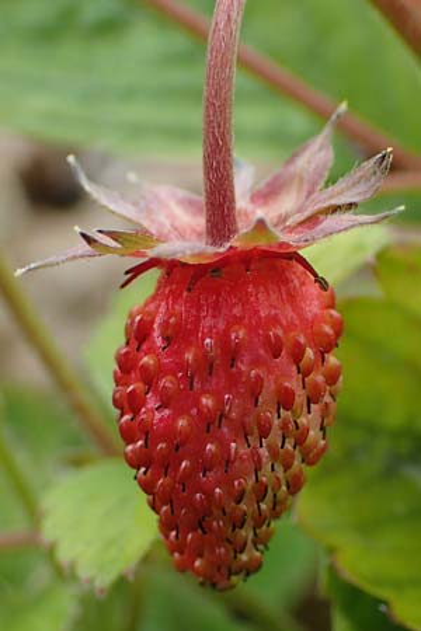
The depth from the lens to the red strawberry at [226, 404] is 10.7 cm.
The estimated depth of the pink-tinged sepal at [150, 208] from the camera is 11.5 cm.
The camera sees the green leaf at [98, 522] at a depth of 13.6 cm.
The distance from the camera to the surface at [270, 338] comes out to 10.8 cm.
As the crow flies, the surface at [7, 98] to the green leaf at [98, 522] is 5.6 cm.
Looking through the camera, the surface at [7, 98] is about 17.9 cm away.
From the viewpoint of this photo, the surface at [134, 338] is 11.1 cm away.
